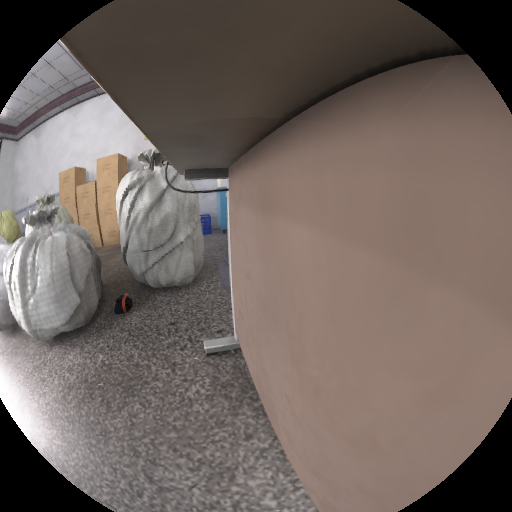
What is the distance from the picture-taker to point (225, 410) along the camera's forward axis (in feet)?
1.410

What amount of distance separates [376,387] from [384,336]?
3.6cm

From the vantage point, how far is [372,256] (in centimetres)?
7.7

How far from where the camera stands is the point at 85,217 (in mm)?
2005

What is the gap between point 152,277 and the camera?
105.8 cm

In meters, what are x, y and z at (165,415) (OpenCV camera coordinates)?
(-0.309, 0.544, 0.368)

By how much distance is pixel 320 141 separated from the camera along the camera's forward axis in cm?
9.9

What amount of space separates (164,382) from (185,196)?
107.0 cm

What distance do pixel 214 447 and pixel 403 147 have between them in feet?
2.274

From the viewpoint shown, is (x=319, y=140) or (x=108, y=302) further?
(x=108, y=302)

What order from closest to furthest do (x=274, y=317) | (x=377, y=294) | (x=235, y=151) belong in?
(x=377, y=294) < (x=274, y=317) < (x=235, y=151)

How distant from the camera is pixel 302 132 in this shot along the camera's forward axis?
0.377 feet

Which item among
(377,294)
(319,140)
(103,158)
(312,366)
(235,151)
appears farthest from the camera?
(103,158)

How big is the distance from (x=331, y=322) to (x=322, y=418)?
113 millimetres

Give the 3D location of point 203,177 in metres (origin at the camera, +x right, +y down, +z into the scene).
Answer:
(-0.149, -0.222, 0.451)

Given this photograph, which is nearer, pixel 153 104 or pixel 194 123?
pixel 153 104

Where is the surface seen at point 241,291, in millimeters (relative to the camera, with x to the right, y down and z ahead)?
(-34, 84, 409)

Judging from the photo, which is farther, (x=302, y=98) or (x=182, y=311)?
(x=182, y=311)

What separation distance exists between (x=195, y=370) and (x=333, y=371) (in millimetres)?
681

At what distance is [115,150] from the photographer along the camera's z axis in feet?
7.046

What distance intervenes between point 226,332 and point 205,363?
8.40 inches

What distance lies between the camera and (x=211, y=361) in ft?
2.095

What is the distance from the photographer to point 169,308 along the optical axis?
3.170ft
